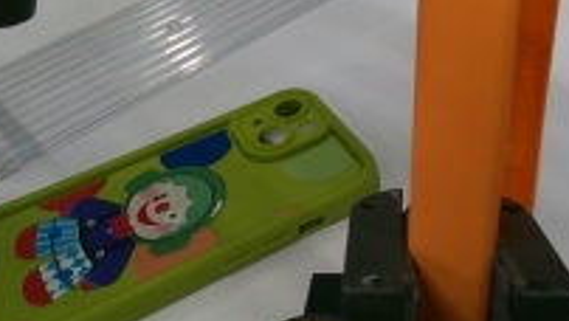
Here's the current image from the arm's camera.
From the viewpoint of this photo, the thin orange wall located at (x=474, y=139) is 7 cm away.
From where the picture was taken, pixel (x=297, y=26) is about 35 cm away.
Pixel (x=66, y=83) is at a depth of 34 cm.
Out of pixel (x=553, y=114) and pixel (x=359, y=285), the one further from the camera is pixel (x=553, y=114).
